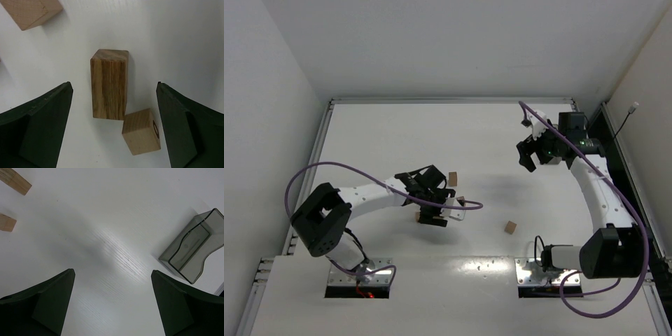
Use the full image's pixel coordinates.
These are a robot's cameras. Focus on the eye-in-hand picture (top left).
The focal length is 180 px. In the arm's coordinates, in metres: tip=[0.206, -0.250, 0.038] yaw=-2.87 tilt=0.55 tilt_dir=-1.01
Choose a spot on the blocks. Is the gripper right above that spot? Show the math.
Blocks: pixel (30, 2)
Going straight down, the gripper lands at: (115, 84)
Gap right in the image ≈ -0.064 m
Gap up in the image ≈ 0.066 m
Image right, in the arm's axes = (cos(yaw), sin(yaw)) = (cos(-2.87), sin(-2.87)) = (-0.963, -0.268)
Image up, in the arm's axes = (-sin(yaw), cos(yaw)) = (0.268, -0.963)
Move = gap right * image right + gap up * image up = -0.064 * (-0.963, -0.268) + 0.066 * (0.268, -0.963) = (0.079, -0.046) m
New position = tip + move = (0.206, -0.250) + (0.079, -0.046) = (0.285, -0.296) m
Length of the move = sqrt(0.079^2 + (-0.046)^2) = 0.091 m
Lined up (within 0.02 m)? 0.091 >= 0.02, so no
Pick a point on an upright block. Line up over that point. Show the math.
Upright block: pixel (109, 83)
Going straight down, the gripper lands at: (115, 84)
Gap right in the image ≈ -0.005 m
Gap up in the image ≈ 0.000 m
Image right, in the arm's axes = (cos(yaw), sin(yaw)) = (cos(-2.87), sin(-2.87)) = (-0.963, -0.268)
Image up, in the arm's axes = (-sin(yaw), cos(yaw)) = (0.268, -0.963)
Move = gap right * image right + gap up * image up = -0.005 * (-0.963, -0.268) + 0.000 * (0.268, -0.963) = (0.005, 0.001) m
New position = tip + move = (0.206, -0.250) + (0.005, 0.001) = (0.211, -0.249) m
Length of the move = sqrt(0.005^2 + 0.001^2) = 0.005 m
Lined up before the move (within 0.02 m)? 0.005 < 0.02, so yes
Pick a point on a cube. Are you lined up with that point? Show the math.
Cube: pixel (141, 131)
Going straight down, the gripper lands at: (115, 84)
Gap right in the image ≈ 0.023 m
Gap up in the image ≈ -0.048 m
Image right, in the arm's axes = (cos(yaw), sin(yaw)) = (cos(-2.87), sin(-2.87)) = (-0.963, -0.268)
Image up, in the arm's axes = (-sin(yaw), cos(yaw)) = (0.268, -0.963)
Move = gap right * image right + gap up * image up = 0.023 * (-0.963, -0.268) + (-0.048) * (0.268, -0.963) = (-0.035, 0.040) m
New position = tip + move = (0.206, -0.250) + (-0.035, 0.040) = (0.171, -0.210) m
Length of the move = sqrt((-0.035)^2 + 0.040^2) = 0.053 m
Lined up (within 0.02 m)? 0.053 >= 0.02, so no
